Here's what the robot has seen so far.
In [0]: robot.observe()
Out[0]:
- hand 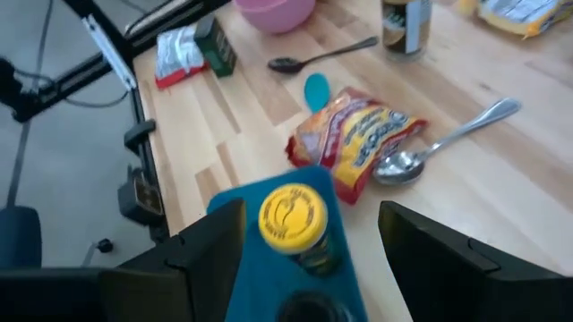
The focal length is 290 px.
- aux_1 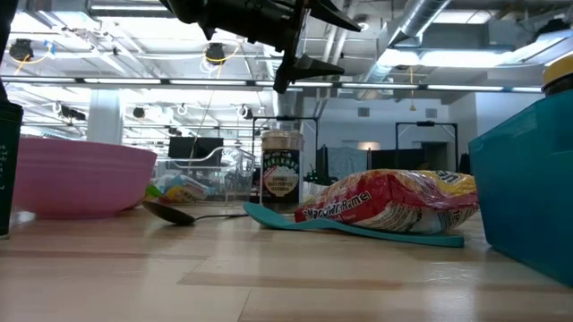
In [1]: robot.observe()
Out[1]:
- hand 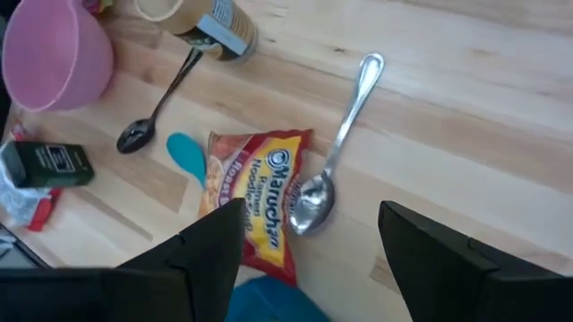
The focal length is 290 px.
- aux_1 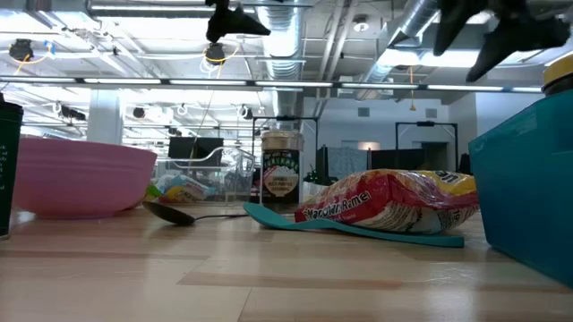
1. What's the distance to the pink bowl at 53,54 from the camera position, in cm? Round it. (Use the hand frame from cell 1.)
40 cm
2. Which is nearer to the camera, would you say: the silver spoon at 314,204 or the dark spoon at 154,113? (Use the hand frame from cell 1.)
The silver spoon
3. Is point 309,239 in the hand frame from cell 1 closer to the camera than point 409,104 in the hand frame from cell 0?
Yes
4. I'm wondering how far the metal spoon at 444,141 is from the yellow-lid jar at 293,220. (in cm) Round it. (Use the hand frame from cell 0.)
22 cm
